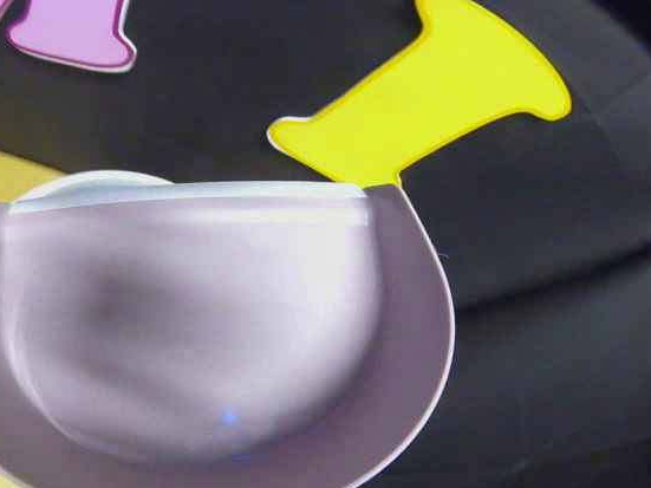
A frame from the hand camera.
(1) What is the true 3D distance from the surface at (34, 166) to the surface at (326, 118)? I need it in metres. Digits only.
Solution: 0.50
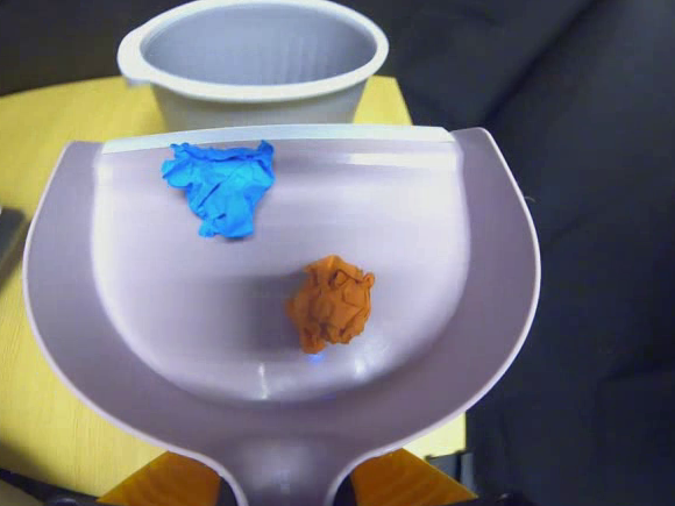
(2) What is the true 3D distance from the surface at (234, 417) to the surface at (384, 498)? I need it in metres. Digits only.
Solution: 0.07
